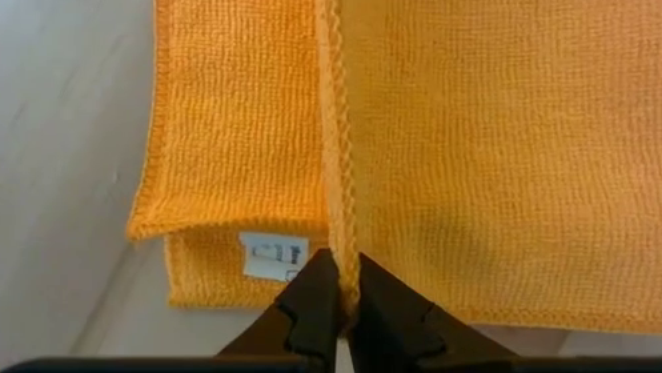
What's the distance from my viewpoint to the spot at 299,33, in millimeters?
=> 136 mm.
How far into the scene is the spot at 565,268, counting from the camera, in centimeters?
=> 13.2 cm.
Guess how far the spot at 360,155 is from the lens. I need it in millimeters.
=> 129 mm.
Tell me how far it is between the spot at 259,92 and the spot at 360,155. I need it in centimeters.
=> 3.7 cm.
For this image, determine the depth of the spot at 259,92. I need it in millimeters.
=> 134 mm.
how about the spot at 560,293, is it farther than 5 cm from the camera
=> Yes.
